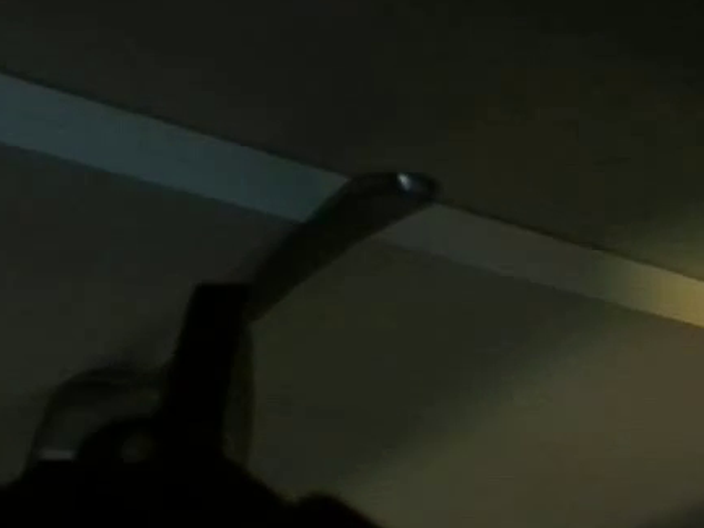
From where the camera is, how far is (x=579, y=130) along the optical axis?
225 millimetres

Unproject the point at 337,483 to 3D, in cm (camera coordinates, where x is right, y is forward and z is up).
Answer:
(-0.5, 40.0, -7.2)

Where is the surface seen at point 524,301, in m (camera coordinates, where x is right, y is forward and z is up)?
(0.040, 0.279, -0.008)

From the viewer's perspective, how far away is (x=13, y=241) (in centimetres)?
23.0

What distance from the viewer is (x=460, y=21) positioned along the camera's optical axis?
0.188 metres

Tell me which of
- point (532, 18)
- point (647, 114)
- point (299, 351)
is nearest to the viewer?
point (532, 18)

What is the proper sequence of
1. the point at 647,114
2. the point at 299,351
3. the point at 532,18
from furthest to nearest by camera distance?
the point at 299,351
the point at 647,114
the point at 532,18

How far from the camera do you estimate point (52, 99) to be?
0.199 m

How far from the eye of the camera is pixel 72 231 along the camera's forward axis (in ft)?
0.750

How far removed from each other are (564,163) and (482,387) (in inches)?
4.22

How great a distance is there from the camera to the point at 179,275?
249 mm

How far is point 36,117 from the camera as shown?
19.8 centimetres

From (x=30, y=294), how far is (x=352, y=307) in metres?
0.071

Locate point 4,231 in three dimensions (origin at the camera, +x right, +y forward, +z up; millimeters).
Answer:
(-66, 227, 6)

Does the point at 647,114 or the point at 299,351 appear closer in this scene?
the point at 647,114

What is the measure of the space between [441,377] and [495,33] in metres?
0.146

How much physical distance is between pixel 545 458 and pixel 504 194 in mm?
170

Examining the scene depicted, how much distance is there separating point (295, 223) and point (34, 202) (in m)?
0.049

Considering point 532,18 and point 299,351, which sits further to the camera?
point 299,351

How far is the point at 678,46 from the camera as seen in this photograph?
198 millimetres

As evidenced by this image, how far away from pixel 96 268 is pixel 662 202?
12.0 cm

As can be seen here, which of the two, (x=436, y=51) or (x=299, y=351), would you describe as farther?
(x=299, y=351)

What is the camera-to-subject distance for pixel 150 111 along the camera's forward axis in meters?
0.209
